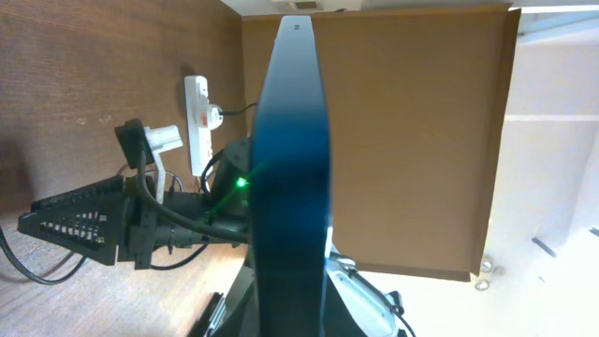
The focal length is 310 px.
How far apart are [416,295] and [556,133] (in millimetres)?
1753

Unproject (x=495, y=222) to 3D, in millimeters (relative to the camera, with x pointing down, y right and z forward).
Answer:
(448, 1644, 2534)

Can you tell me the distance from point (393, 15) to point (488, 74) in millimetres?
319

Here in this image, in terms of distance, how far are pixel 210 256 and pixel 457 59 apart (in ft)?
2.837

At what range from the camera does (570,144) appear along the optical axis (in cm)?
228.2

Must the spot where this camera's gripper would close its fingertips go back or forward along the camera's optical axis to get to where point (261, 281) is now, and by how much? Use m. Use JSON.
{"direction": "back", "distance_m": 0.032}

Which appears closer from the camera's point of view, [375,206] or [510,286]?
[375,206]

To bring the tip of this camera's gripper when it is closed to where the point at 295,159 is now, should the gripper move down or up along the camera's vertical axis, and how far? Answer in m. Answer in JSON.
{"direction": "up", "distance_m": 0.035}

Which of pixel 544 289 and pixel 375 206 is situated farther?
pixel 544 289

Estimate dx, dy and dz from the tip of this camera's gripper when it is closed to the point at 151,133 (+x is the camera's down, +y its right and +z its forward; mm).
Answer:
(-67, -140, 191)

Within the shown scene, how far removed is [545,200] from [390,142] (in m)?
2.271

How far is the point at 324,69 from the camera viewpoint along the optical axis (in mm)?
932

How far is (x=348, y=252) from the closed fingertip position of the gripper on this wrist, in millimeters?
1009

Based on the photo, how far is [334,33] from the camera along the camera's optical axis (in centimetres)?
90.5

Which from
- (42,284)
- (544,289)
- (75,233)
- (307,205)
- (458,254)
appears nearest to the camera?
(307,205)

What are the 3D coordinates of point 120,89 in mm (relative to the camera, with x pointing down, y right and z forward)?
(-112, -252, 422)

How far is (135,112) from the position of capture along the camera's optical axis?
0.455 metres

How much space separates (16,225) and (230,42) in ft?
2.277

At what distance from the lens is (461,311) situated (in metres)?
2.779

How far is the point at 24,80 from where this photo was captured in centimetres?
29.2

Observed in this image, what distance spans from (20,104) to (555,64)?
2.873 metres

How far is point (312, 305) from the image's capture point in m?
0.066

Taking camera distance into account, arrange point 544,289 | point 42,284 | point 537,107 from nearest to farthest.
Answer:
point 42,284, point 537,107, point 544,289

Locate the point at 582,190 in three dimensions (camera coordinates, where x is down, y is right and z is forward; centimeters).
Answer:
(16.8, 221.4, 235.6)

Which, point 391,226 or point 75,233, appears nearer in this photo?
point 75,233

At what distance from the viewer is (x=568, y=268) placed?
246.3cm

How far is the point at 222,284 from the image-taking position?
83.5cm
